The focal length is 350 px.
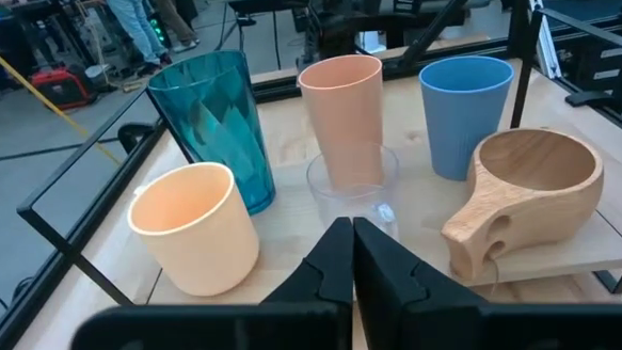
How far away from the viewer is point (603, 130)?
444 millimetres

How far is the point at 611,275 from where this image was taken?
0.949ft

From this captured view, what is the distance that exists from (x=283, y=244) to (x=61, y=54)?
501.2 centimetres

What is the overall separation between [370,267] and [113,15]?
4.998 meters

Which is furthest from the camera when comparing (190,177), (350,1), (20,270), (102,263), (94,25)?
(94,25)

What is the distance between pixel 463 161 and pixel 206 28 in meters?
5.353

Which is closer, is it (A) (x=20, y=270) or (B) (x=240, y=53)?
(B) (x=240, y=53)

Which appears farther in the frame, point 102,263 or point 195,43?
point 195,43

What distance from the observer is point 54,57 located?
410.1 centimetres

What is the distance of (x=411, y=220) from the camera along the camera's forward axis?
0.333m

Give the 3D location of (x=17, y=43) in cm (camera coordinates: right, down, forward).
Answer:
(-326.6, -146.8, 390.8)

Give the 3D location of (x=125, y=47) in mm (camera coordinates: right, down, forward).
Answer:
(-2306, -1586, 4330)

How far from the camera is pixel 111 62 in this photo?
4.356 m

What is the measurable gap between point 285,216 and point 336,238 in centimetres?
29.1

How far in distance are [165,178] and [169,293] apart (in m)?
0.109

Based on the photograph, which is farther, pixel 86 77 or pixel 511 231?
pixel 86 77

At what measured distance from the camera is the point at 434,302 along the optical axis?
5.7 cm

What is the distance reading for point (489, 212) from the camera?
23.4 centimetres

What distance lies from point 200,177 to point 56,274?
27.3 cm

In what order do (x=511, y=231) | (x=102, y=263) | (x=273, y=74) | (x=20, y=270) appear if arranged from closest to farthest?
(x=511, y=231)
(x=102, y=263)
(x=273, y=74)
(x=20, y=270)

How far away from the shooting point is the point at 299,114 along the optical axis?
66.1 cm

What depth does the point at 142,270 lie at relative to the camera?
1.370ft

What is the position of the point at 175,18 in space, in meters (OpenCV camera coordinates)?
(-1.722, -1.990, 4.421)
